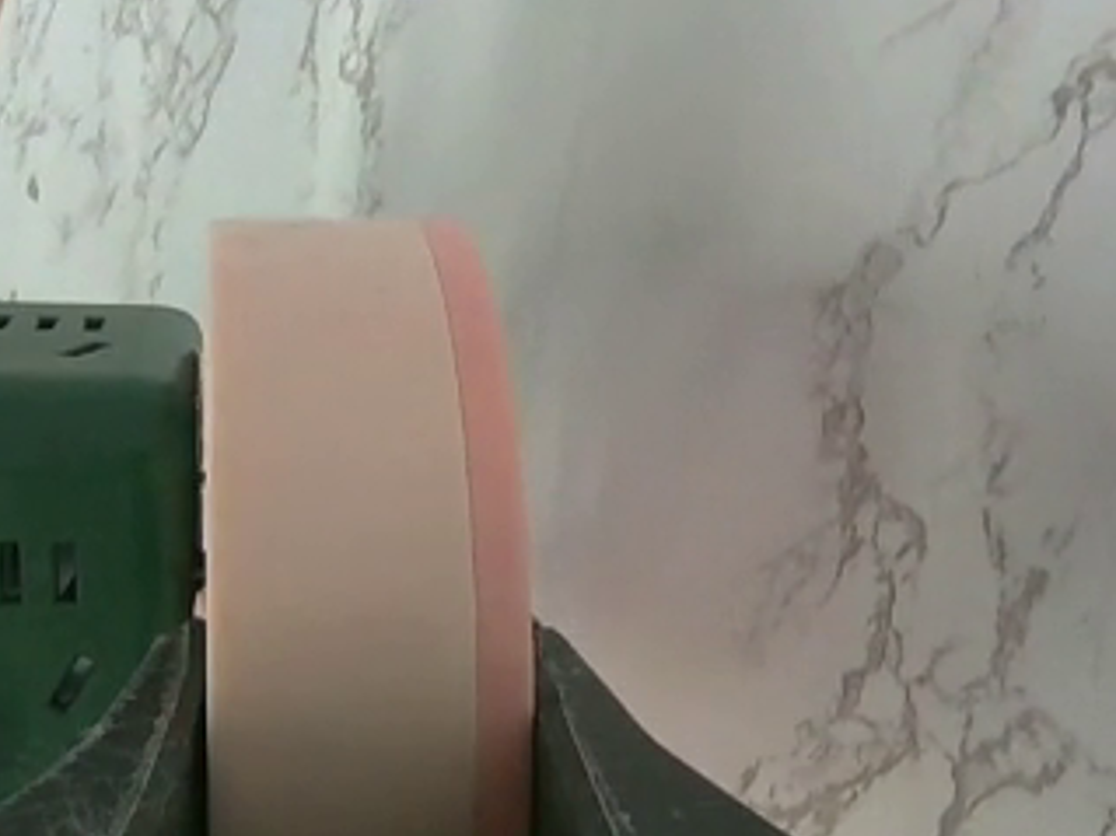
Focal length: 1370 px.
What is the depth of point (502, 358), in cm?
12.6
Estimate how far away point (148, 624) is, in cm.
16.1
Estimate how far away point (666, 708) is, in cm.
19.9
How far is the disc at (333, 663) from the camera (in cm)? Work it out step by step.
Actual span ≈ 2.7 cm
Edges: (210, 665), (529, 661)
Apparent span = √((529 - 210)² + (665 - 661)²) = 319 px
Depth = focal length × actual span / apparent span = 1370 × 2.7 / 319 = 11.6 cm
